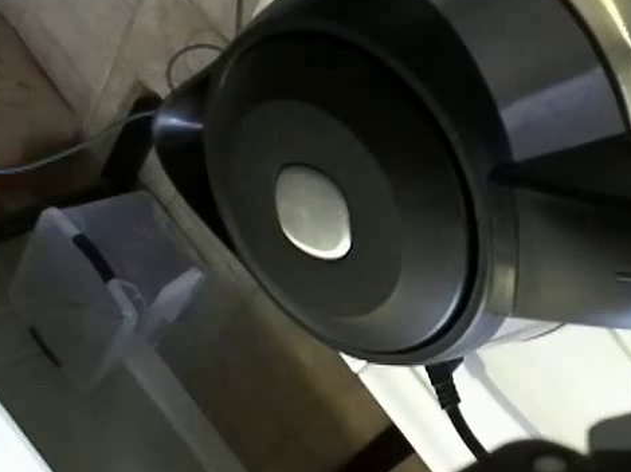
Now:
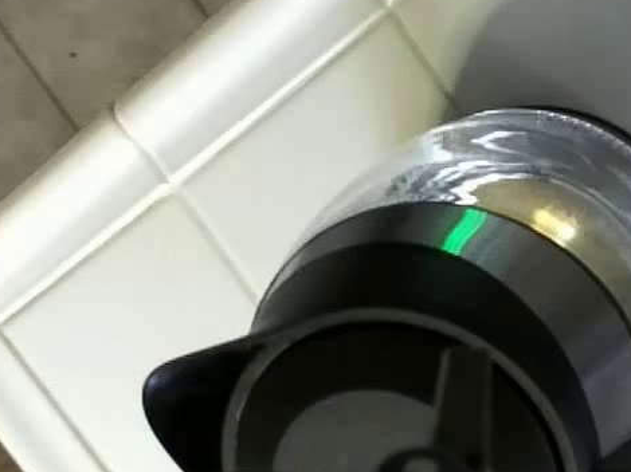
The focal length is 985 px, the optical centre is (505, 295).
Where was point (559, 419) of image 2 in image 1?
[449, 120]
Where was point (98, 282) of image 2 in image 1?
hidden
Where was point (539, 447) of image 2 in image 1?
[432, 148]
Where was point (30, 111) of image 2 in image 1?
hidden
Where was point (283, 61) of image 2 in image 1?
out of view
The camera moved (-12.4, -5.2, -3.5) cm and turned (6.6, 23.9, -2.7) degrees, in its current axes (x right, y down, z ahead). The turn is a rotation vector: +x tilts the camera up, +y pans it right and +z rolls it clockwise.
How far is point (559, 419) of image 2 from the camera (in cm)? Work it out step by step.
Match in image 1: (449, 120)
Lens distortion: small
With the camera's turn undone = (449, 120) rotated by (-6.6, -23.9, 2.7) degrees = (11, 210)
Disparity in x = 11 - 559 = -548 px
Pixels from centre = 11 - 505 = -494 px
Depth = (focal length * move right - pixels from centre * move ahead) / disparity = (985 * (-12.4) - (-494) * (-3.5)) / (-548) = (-12214 - 1729) / (-548) = -13943 / (-548) = 25.4 cm
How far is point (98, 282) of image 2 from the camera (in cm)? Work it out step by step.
Match in image 1: hidden, so can't triangulate
Depth ≈ 55.3 cm
